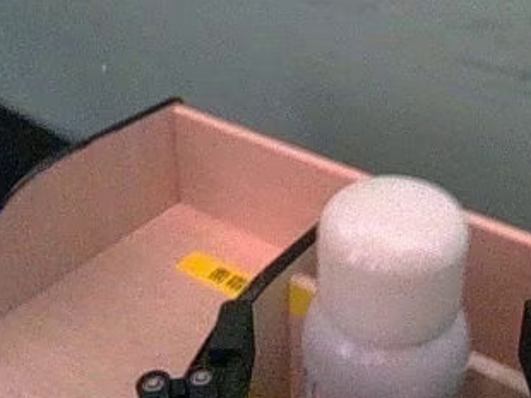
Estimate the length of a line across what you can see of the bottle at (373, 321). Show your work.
Actual size ≈ 4.2 cm
Edge pixels: (302, 321), (468, 321)
Apparent size = 468 - 302 = 166 px
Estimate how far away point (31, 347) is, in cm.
25.4
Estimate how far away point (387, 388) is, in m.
0.157
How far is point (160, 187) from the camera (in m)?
0.327
